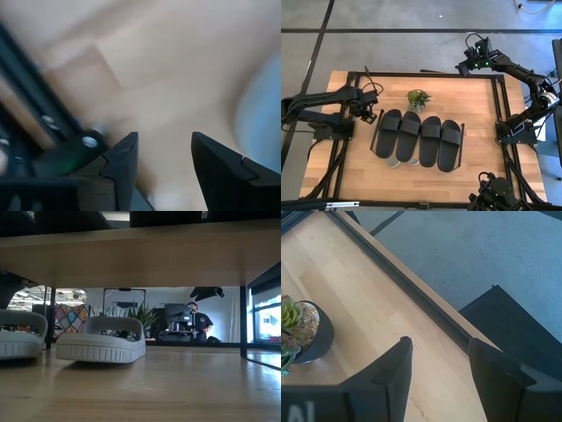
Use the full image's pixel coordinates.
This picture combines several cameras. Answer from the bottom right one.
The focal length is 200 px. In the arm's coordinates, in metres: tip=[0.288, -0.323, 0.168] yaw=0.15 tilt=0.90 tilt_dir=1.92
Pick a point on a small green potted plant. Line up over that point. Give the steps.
Small green potted plant: at (290, 332)
Spot straight below the gripper: (462, 396)
Offset right in the image ≈ -0.222 m
Offset up in the image ≈ 0.078 m
Image right, in the arm's axes = (cos(yaw), sin(yaw)) = (cos(0.15), sin(0.15)) = (0.989, 0.149)
Image up, in the arm's axes = (-sin(yaw), cos(yaw)) = (-0.149, 0.989)
Move = offset right × image right + offset up × image up = -0.222 × (0.989, 0.149) + 0.078 × (-0.149, 0.989) = (-0.231, 0.044) m
Goal = tip + move = (0.288, -0.323) + (-0.231, 0.044) = (0.057, -0.279) m
Distance to move = √((-0.231)² + 0.044²) = 0.235 m
Lined up to begin with (within 0.02 m)? 0.235 ≥ 0.02, so no
